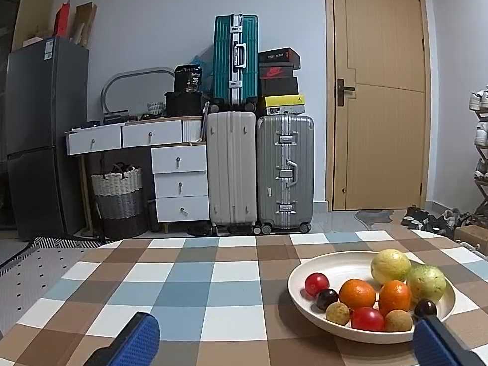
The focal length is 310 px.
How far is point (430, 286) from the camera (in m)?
0.302
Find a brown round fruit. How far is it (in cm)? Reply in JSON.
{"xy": [397, 320], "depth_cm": 26.4}
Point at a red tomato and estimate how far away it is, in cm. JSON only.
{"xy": [364, 318], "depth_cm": 26.9}
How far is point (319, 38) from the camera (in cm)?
202.4
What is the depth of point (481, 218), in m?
1.539
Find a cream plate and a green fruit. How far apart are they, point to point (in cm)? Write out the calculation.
Cream plate: at (339, 266), depth ≈ 41.3 cm
Green fruit: at (389, 263), depth ≈ 35.0 cm
Offset in the image plane ≈ 5.1 cm
Depth offset = 41.3 − 35.0 = 6.3 cm
Distance = √(offset in the image plane² + depth offset²) = √(5.1² + 6.3²) = 8.1 cm
